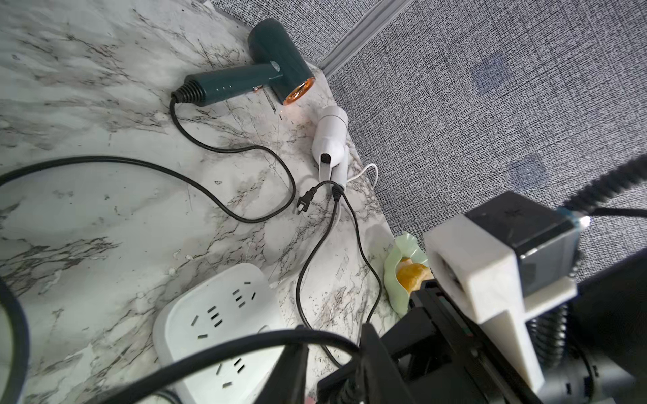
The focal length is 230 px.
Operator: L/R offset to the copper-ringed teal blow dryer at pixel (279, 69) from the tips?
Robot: I'd say 0.082 metres left.
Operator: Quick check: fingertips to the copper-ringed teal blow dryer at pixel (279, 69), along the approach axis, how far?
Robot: That'd be 0.363 metres.
